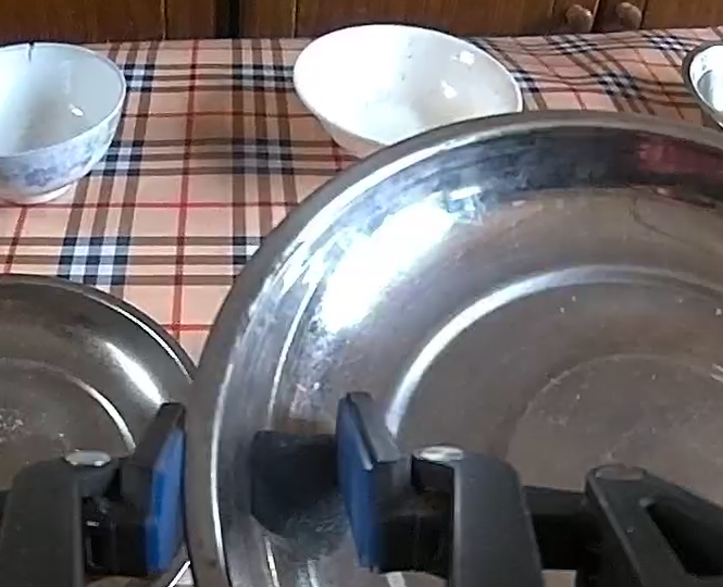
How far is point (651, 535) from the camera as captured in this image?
0.08 meters

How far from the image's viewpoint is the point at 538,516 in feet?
0.33

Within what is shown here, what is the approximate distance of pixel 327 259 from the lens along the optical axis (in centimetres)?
18.4

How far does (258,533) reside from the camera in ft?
0.48

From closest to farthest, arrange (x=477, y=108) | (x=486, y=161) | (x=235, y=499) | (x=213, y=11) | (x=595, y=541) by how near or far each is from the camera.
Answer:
(x=595, y=541)
(x=235, y=499)
(x=486, y=161)
(x=477, y=108)
(x=213, y=11)

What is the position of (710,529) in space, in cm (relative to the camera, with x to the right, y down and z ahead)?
(4.1, 2.8, 8.6)

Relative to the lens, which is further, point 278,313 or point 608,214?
point 608,214

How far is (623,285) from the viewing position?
0.21m

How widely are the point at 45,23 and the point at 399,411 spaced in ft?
2.45

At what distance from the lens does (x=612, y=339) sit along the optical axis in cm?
20.3

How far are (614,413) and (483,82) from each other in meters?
0.42

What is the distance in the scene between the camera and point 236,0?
81.5cm

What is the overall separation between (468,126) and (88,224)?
338 millimetres

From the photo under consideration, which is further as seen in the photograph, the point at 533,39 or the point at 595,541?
the point at 533,39

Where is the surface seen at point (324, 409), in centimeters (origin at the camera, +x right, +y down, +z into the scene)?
(-0.8, 2.5, 17.6)

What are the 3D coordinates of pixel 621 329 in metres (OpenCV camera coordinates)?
(0.068, 0.010, 0.204)

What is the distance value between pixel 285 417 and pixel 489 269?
70 mm

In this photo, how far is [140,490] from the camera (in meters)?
0.11

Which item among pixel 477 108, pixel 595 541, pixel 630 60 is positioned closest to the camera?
pixel 595 541

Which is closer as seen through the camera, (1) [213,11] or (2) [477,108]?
(2) [477,108]

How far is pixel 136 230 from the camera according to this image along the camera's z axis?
480 millimetres

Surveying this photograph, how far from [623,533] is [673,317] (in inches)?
5.30

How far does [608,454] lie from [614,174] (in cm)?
8.0
